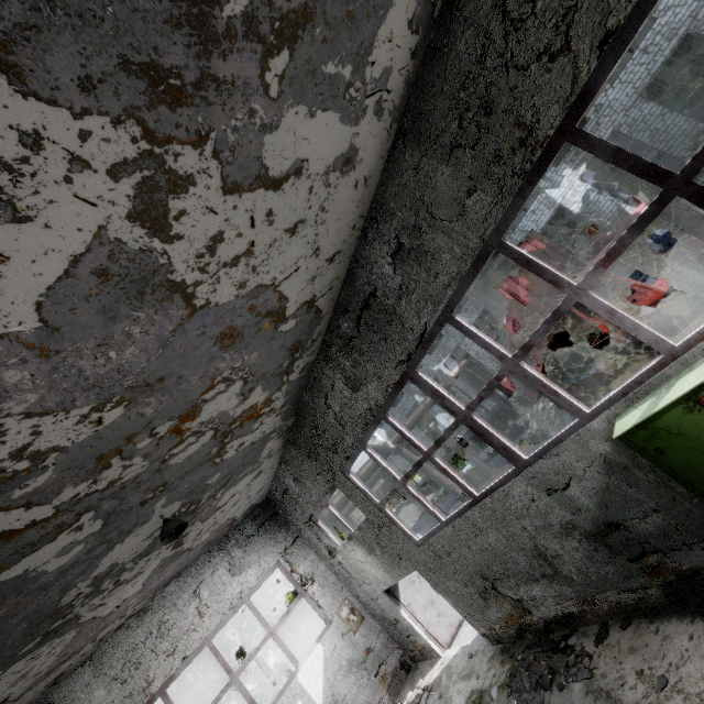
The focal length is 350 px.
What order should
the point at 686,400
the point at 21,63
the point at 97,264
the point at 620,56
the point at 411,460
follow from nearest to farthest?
the point at 21,63
the point at 97,264
the point at 620,56
the point at 686,400
the point at 411,460

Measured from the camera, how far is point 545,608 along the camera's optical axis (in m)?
6.58

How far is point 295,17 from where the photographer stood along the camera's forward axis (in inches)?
109

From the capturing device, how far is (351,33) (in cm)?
324

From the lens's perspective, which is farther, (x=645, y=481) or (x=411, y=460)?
(x=411, y=460)

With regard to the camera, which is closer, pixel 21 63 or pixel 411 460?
pixel 21 63

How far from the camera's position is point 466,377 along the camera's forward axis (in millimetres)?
24719

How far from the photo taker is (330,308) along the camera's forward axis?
6.69 meters

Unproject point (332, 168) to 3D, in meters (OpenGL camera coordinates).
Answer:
(-0.23, 2.20, -4.22)

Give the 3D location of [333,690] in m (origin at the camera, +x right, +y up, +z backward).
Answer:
(-0.51, -9.50, -9.88)

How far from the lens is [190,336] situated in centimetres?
420

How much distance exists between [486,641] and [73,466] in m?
9.53

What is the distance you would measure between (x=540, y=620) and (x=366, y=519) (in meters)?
4.14

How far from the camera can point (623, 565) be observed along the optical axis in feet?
17.2

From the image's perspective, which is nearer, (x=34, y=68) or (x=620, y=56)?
(x=34, y=68)

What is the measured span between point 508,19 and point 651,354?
9.36 meters

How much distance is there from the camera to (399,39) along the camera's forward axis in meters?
3.73

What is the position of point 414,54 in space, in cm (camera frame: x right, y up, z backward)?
(71, 341, -404)

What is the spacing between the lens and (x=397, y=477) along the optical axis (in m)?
7.75

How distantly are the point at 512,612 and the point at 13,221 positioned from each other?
31.4 ft

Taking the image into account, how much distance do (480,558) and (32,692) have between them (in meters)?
9.99

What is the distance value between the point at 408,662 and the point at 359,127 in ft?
46.0

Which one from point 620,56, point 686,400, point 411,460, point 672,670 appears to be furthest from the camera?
point 411,460
